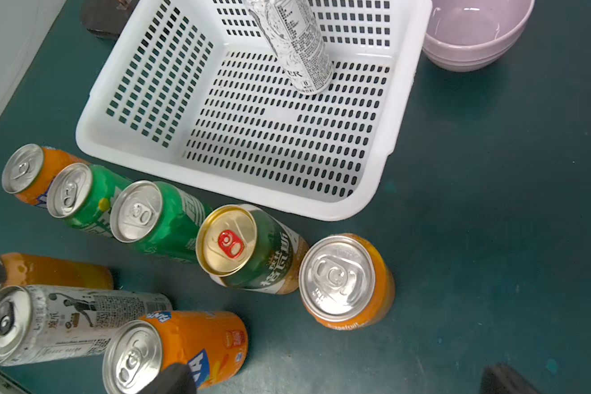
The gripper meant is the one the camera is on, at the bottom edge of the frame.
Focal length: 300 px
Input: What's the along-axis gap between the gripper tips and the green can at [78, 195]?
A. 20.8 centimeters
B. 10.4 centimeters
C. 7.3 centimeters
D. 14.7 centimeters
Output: A. 20.8 centimeters
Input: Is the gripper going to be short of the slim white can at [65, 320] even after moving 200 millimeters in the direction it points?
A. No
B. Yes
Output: A. No
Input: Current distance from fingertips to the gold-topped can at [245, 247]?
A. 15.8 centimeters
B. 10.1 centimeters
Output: A. 15.8 centimeters
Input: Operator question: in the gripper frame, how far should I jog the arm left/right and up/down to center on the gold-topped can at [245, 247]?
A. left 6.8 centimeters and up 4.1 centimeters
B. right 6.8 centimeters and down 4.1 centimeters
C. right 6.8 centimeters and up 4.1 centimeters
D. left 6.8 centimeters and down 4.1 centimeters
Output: D. left 6.8 centimeters and down 4.1 centimeters
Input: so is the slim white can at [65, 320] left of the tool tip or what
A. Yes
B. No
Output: A. Yes
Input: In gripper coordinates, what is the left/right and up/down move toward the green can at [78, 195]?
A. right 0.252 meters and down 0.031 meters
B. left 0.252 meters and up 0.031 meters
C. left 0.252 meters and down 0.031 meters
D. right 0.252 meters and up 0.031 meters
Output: C. left 0.252 meters and down 0.031 meters
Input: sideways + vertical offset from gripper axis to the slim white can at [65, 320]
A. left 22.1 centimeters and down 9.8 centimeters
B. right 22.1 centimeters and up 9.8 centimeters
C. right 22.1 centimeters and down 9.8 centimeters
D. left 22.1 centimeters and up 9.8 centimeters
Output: A. left 22.1 centimeters and down 9.8 centimeters
